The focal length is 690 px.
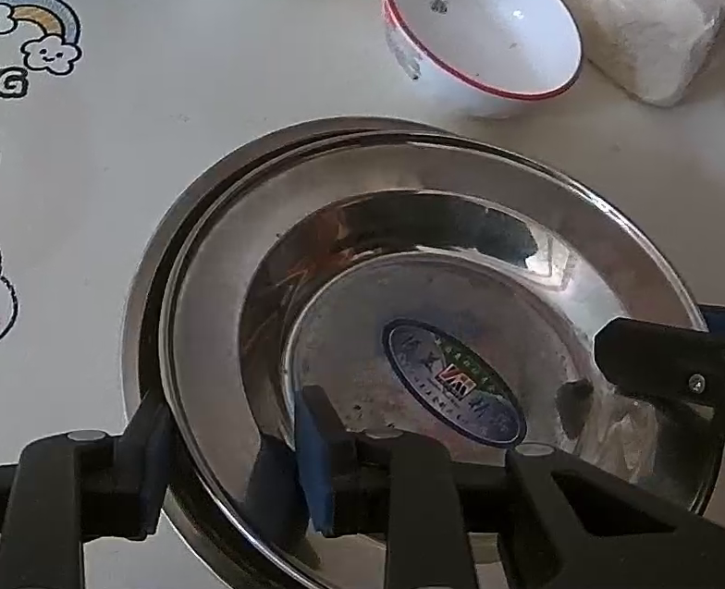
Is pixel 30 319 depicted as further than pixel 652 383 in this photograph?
Yes

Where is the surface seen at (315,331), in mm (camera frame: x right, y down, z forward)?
(-12, 10, 186)

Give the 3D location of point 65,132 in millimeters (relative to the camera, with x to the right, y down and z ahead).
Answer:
(-107, -59, 231)

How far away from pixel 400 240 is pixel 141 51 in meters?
0.13

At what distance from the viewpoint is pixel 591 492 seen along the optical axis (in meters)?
0.09

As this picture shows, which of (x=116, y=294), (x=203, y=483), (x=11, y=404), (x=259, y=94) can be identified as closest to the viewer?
(x=203, y=483)

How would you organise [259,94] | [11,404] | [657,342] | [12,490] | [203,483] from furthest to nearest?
[259,94] > [11,404] > [657,342] > [203,483] > [12,490]

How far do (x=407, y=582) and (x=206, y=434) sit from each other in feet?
0.29

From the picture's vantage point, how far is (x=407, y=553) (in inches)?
2.91

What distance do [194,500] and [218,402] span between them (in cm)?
2.6

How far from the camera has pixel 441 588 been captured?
0.220 ft

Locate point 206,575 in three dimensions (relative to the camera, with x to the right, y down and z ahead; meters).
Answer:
(-0.044, 0.087, 0.196)

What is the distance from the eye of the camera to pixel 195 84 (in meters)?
0.25

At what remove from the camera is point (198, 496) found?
13.8 cm

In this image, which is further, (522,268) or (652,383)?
(522,268)

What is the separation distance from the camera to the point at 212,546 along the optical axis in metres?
0.14

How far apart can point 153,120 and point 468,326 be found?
13.6 cm

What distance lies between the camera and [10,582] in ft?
0.20

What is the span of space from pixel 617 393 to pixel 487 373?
4.0 centimetres

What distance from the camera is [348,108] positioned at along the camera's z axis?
272 millimetres

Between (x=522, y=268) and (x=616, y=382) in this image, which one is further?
(x=522, y=268)

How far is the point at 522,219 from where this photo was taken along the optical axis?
21.7cm
